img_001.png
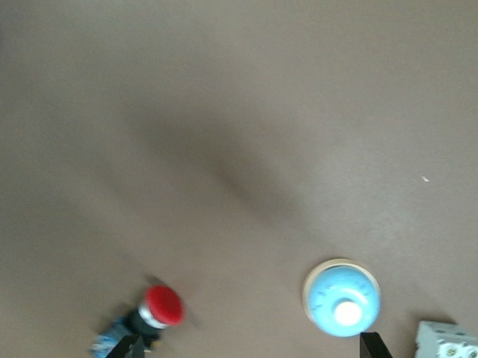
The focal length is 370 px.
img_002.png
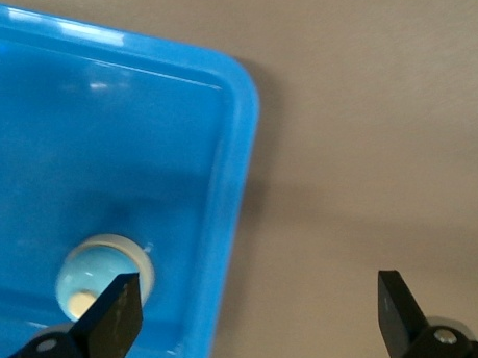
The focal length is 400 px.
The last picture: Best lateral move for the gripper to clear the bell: right.
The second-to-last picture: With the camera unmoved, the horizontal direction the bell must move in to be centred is left.
